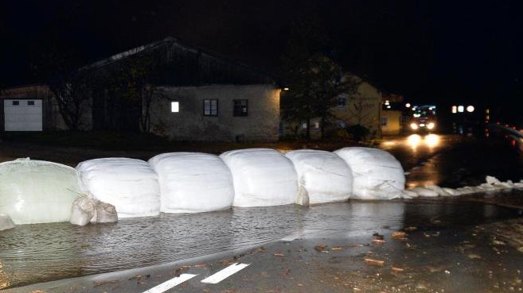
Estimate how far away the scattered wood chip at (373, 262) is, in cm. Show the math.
Endpoints: (364, 260), (383, 263)
Physical size ≈ 24.9 cm
Size in pixels = √((383 - 364)² + (263 - 260)²) = 19 px
Focal length ≈ 660 px
Distance = focal length · physical size / size in pixels = 660 · 24.9 / 19 = 864.9 cm
